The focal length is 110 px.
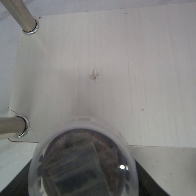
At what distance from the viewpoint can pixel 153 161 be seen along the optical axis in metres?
0.206

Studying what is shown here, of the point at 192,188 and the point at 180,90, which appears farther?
the point at 192,188

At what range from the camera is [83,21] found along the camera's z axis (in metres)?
0.180

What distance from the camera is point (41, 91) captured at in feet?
0.515

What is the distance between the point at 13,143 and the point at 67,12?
0.998 ft

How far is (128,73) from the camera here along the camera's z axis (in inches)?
6.52

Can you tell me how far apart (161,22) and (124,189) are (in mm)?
211

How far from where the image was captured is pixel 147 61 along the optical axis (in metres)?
0.169

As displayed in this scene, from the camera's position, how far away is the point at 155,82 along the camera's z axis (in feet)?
0.539

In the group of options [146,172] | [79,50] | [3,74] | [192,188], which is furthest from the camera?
[3,74]

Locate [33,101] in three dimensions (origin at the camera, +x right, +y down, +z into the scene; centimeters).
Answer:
(-9.6, 0.5, 15.4)

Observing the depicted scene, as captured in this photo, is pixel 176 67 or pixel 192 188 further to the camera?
pixel 192 188

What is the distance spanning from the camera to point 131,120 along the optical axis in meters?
0.154

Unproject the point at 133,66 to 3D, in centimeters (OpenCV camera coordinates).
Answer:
(5.0, -4.4, 16.8)

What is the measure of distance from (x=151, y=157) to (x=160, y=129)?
81 mm

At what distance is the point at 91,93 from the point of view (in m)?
0.159

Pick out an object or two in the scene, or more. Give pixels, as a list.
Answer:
- seed container [83,159]

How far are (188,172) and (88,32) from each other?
10.67 inches
